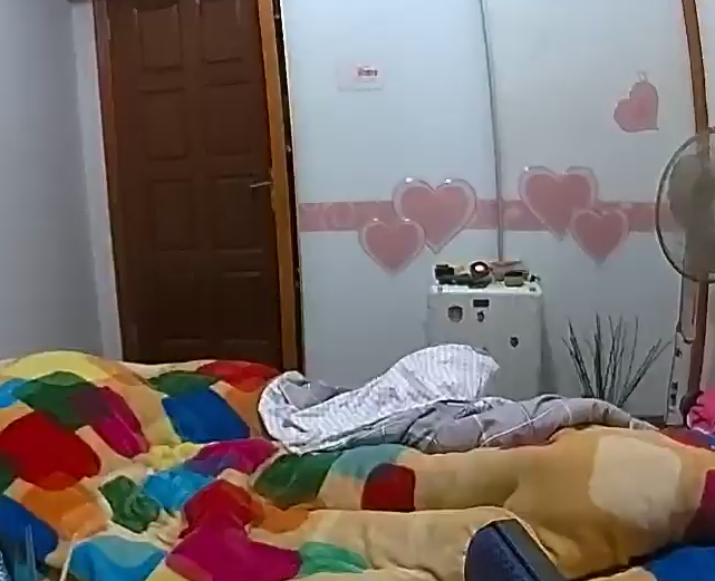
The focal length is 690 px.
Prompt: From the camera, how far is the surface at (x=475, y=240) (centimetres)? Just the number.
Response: 237.7

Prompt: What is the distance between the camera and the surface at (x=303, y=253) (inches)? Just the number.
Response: 96.1

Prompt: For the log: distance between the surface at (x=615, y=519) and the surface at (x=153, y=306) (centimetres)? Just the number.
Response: 268.5

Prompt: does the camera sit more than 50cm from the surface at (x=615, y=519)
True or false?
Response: True

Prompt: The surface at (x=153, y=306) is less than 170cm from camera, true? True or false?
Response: False

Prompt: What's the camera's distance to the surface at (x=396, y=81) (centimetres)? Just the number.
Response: 231.6

